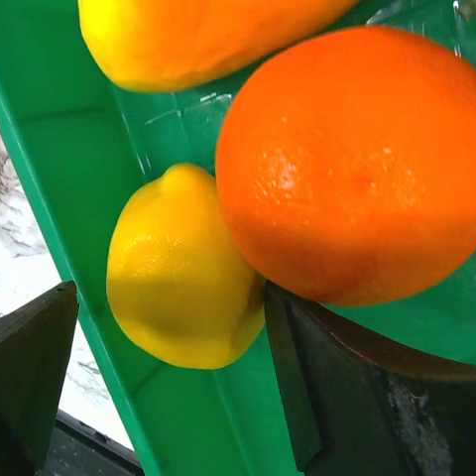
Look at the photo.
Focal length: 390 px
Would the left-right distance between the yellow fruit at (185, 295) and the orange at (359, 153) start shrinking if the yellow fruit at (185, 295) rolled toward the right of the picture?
Yes
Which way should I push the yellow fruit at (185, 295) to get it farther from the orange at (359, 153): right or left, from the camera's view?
Left
